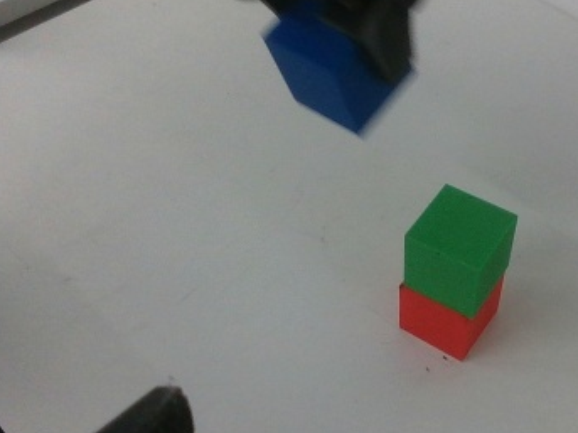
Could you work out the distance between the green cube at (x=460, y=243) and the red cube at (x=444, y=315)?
6.0 cm

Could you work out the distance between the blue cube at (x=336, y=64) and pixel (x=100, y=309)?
26.9 cm

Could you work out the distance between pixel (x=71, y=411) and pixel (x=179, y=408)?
40.6 cm

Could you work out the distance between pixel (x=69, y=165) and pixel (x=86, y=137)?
3.4 cm

